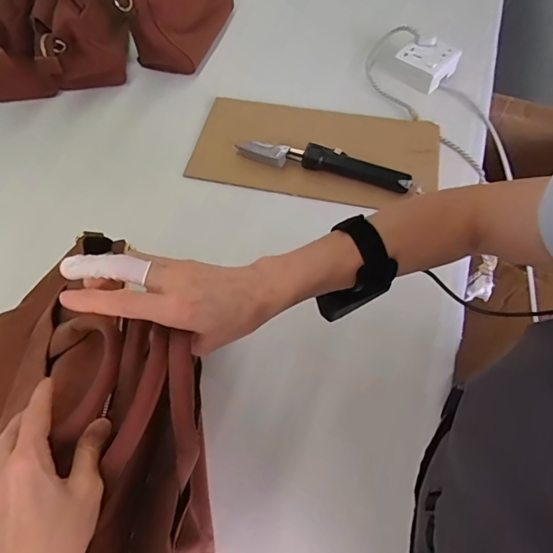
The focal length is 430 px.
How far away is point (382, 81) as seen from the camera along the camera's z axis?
77.6cm

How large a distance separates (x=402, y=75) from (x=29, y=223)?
80.3 centimetres

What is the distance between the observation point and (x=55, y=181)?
33.80 inches

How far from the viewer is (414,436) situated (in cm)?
50.7

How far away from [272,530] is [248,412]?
0.119 metres

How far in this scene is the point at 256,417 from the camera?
517 millimetres

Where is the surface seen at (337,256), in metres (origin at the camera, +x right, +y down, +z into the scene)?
(0.050, -0.017, 0.349)

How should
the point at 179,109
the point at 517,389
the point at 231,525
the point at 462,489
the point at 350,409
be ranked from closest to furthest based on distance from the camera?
the point at 517,389 < the point at 462,489 < the point at 231,525 < the point at 350,409 < the point at 179,109

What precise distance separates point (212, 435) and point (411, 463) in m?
0.226

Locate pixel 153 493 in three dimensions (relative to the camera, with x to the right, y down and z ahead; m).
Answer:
(-0.092, 0.161, 0.332)

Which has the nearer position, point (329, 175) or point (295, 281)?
point (295, 281)

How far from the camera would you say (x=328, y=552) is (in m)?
0.467

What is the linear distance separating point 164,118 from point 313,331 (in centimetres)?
54.6

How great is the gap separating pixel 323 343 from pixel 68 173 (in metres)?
0.649

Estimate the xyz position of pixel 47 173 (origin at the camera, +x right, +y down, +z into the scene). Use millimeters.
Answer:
(-469, -213, 850)

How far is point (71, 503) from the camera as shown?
0.269 meters

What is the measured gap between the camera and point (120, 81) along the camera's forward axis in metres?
0.771

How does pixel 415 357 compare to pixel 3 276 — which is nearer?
pixel 415 357

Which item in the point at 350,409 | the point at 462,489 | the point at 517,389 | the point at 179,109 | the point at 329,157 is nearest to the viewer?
the point at 517,389

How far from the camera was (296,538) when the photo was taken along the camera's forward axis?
18.57 inches

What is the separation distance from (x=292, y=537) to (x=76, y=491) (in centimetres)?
27.7

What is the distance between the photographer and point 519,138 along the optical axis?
3.339 ft

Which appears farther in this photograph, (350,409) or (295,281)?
(350,409)
